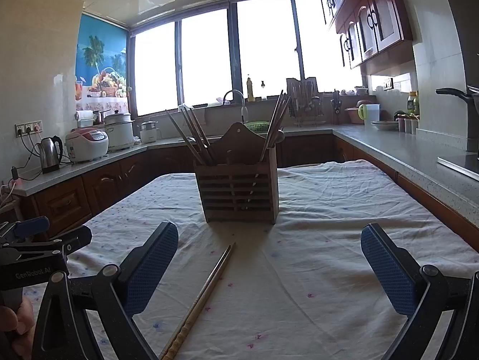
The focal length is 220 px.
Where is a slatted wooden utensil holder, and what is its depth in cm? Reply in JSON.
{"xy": [234, 192], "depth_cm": 39.1}
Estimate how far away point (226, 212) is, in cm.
40.5
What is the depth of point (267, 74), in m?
2.089
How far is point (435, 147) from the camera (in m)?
0.610
